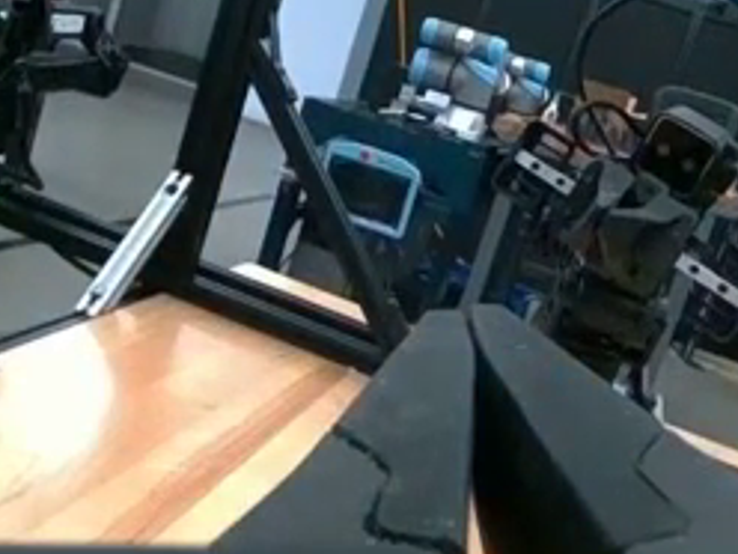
(1) Which one is closer up, the spot at (453, 87) or the spot at (72, 418)?
Solution: spot at (72, 418)
(2) Tell me if the spot at (394, 25) is farther away than the spot at (602, 162).
Solution: Yes.
(3) I'd like to know which is nearer the camera: the spot at (682, 186) or the spot at (212, 373).
Solution: spot at (682, 186)
(4) From this vantage point, how far off is the spot at (19, 373)? Give it in metres.
Solution: 0.627
(5) How far is the spot at (682, 186) from the spot at (19, 373)? Give it in metres.
Solution: 0.447
